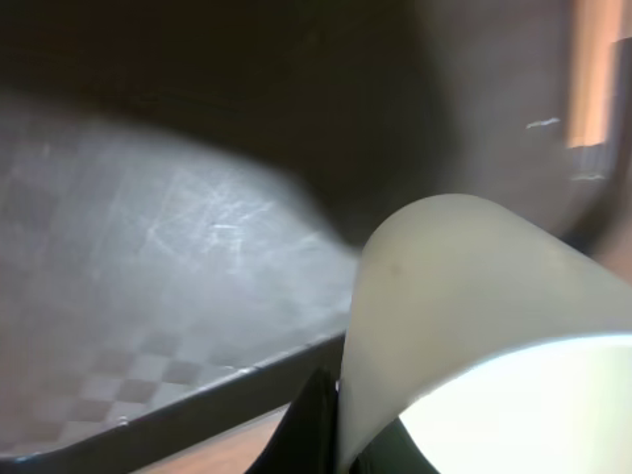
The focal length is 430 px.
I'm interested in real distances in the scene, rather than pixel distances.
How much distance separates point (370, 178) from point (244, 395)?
0.341 feet

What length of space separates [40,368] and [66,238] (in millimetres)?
50

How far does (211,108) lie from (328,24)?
0.040 metres

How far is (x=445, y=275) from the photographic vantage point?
0.088m

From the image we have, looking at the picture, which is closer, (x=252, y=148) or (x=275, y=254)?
(x=252, y=148)

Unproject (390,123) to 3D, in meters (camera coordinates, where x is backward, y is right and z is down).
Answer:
(-0.139, 0.024, -0.037)

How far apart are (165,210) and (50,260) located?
3.5 centimetres

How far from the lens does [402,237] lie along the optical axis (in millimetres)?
123

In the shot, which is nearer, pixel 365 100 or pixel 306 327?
pixel 365 100

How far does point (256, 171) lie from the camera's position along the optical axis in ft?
0.437

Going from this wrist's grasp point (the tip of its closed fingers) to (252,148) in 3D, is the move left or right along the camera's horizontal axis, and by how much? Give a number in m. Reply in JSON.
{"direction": "left", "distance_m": 0.022}

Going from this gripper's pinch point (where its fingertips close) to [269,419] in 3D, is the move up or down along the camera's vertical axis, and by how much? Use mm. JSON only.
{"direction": "down", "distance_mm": 48}

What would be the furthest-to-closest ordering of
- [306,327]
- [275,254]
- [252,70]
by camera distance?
[306,327]
[275,254]
[252,70]

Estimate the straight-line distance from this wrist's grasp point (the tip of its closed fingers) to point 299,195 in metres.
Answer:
0.067

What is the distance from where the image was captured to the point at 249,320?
0.530 feet

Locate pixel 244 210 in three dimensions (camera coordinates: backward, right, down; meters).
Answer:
(-0.138, -0.023, -0.009)

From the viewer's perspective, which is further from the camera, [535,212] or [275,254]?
[535,212]

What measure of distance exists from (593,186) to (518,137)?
5.2cm

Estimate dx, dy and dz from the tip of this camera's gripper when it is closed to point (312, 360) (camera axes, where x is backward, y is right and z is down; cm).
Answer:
(-8.6, -0.4, 1.8)

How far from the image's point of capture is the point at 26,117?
4.24 inches

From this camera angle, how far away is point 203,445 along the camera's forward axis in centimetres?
18.5

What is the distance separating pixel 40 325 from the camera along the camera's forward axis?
0.447ft

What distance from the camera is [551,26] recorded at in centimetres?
14.0

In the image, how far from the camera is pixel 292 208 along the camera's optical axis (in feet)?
0.471

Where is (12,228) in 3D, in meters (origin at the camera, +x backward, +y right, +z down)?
(-0.119, -0.083, -0.002)

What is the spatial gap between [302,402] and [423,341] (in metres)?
0.024

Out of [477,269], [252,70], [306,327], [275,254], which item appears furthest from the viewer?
[306,327]
